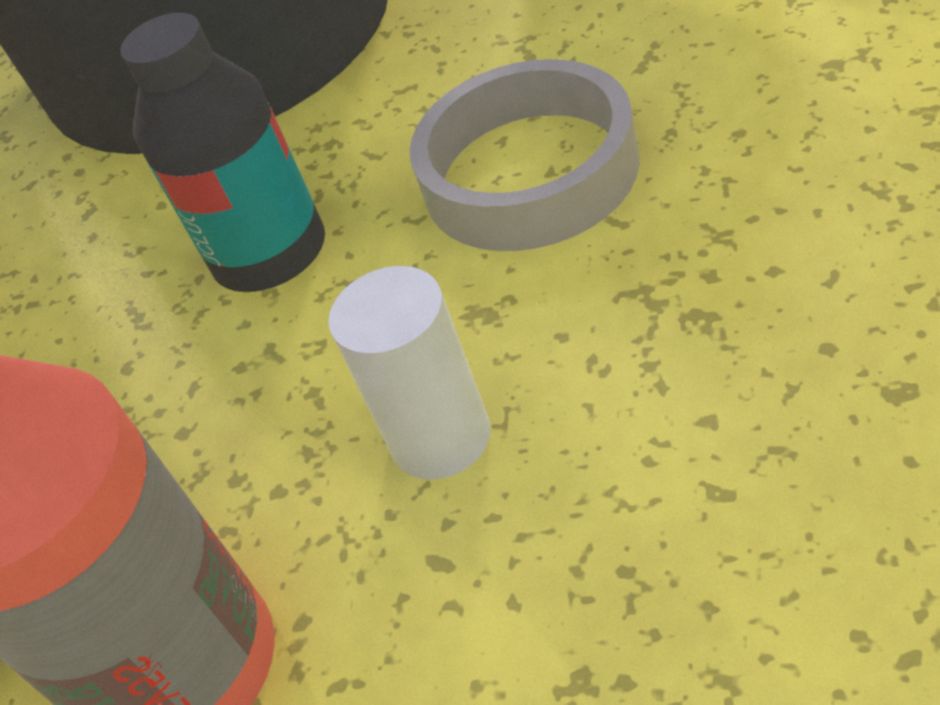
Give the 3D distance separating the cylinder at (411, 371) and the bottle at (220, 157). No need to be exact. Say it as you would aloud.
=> One hundred thirty-two millimetres
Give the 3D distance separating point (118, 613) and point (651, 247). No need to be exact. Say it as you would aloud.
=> Two hundred thirty-nine millimetres
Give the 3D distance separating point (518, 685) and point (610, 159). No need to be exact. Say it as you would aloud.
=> Two hundred five millimetres
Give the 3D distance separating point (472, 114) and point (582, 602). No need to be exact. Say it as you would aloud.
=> Two hundred thirty-six millimetres
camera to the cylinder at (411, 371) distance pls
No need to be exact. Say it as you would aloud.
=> Three hundred fifty-nine millimetres
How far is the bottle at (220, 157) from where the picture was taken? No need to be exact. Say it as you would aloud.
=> Four hundred thirty-six millimetres
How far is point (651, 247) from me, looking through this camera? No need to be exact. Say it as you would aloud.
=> Four hundred forty-seven millimetres
